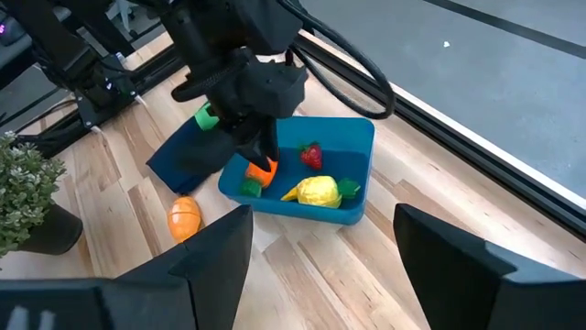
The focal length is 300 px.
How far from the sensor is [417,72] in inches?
62.88

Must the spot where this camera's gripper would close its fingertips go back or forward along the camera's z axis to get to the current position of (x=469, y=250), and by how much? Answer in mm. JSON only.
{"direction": "back", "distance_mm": 41}

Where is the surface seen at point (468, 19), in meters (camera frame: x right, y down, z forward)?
(0.983, -0.843, 1.708)

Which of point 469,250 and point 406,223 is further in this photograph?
point 406,223

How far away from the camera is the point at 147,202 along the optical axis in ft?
1.58

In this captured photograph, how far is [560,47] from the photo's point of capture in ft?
4.78

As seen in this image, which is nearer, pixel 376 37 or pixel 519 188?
pixel 519 188

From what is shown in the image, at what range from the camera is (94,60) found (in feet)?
1.83

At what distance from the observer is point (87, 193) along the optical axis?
529mm

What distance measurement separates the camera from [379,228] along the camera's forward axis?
36.5 centimetres

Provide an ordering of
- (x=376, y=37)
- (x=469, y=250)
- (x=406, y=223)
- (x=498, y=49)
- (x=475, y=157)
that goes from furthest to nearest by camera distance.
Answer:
1. (x=376, y=37)
2. (x=498, y=49)
3. (x=475, y=157)
4. (x=406, y=223)
5. (x=469, y=250)

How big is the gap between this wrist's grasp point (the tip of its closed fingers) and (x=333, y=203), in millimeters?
257

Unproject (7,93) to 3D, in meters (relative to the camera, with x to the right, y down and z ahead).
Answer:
(-2.587, -0.641, 2.621)

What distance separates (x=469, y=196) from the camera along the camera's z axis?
1.170 feet

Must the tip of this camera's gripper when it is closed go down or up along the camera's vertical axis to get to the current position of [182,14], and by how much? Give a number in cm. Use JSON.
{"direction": "up", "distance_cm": 13.6}

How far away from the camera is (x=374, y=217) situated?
0.37 m

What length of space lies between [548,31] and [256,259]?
6.365 ft

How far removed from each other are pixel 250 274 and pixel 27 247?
32.9cm

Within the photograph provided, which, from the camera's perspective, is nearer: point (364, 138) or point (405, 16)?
point (364, 138)

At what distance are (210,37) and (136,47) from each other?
2685mm

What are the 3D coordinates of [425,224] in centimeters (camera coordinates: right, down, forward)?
(3.7, 1.7, 8.6)

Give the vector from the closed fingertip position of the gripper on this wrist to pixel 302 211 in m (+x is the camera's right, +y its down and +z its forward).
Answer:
(-0.006, 0.037, 0.253)

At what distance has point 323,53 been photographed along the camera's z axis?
543 millimetres

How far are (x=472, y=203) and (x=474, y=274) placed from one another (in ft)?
1.09

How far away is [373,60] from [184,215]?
5.226 ft

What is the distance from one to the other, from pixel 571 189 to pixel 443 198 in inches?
45.27

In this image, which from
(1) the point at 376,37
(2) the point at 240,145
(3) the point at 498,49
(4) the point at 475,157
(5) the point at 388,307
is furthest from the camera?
(1) the point at 376,37
